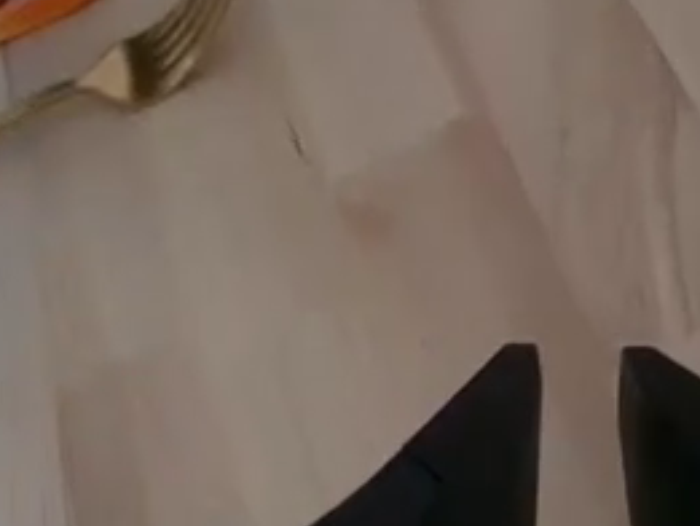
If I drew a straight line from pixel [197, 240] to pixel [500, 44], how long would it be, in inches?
3.9in
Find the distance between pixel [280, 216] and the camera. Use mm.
240mm
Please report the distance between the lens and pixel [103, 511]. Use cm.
23.3cm
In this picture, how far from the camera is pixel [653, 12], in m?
0.211m
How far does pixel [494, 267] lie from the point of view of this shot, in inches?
8.2in
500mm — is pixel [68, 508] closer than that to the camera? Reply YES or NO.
YES
